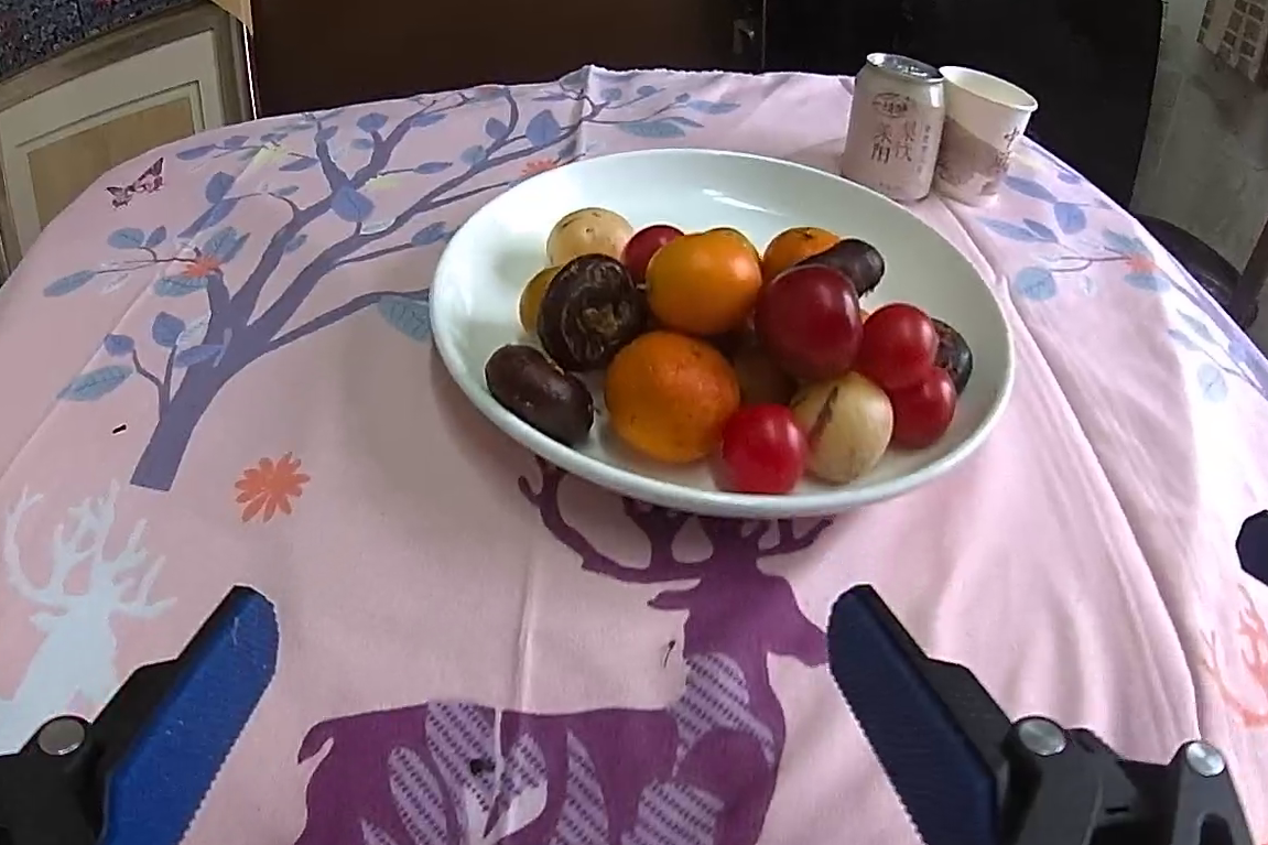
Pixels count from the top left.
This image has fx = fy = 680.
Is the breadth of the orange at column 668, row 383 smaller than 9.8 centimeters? yes
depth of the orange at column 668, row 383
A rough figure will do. around 22 centimeters
